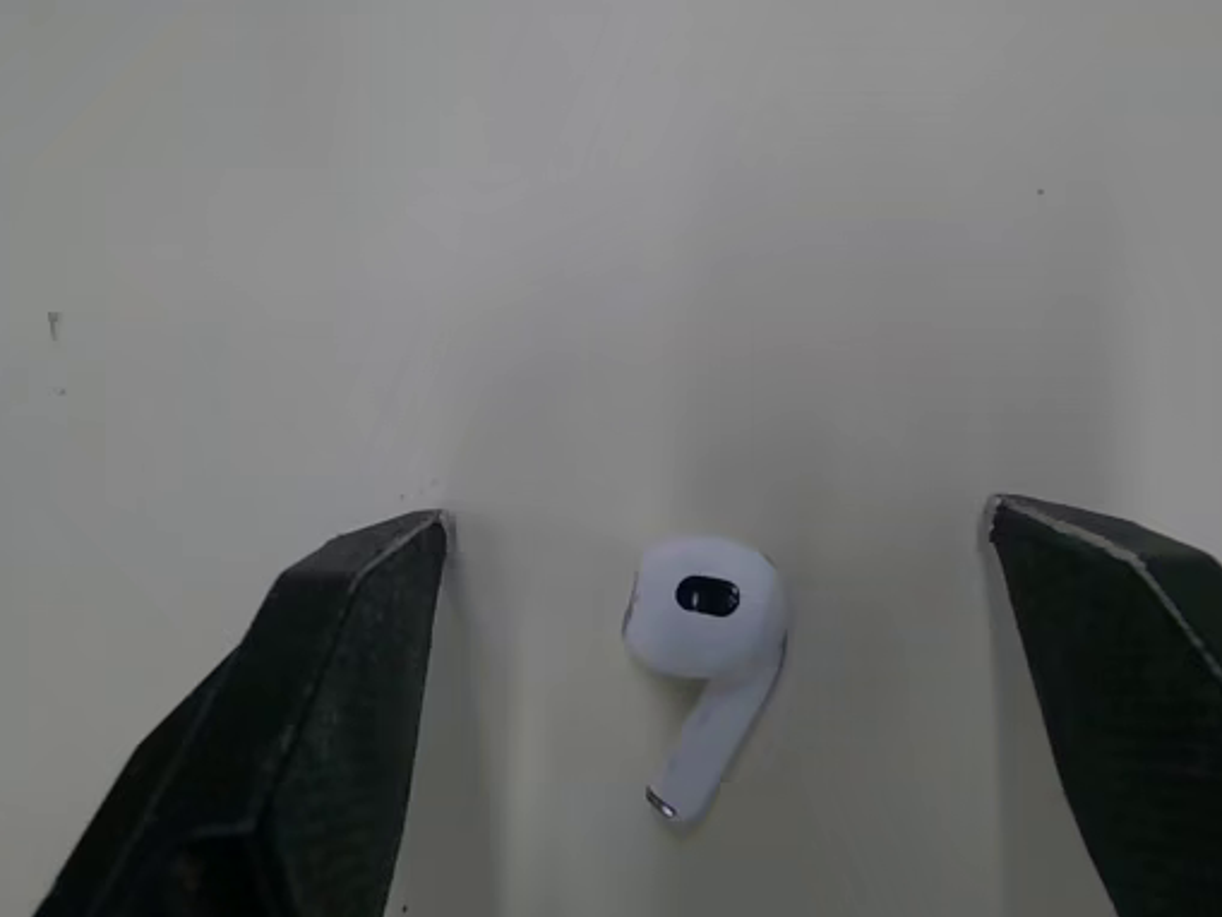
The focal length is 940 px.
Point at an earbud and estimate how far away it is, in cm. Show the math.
Position in the image: (709, 603)
Opposite edges: (704, 538), (704, 812)
Size in pixels = 812 - 538 = 274 px
Physical size ≈ 3.5 cm
Distance from the camera = focal length · physical size / size in pixels = 940 · 3.5 / 274 = 12.0 cm
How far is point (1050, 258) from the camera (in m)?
0.125
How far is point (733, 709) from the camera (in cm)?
11.8
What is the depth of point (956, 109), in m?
0.125
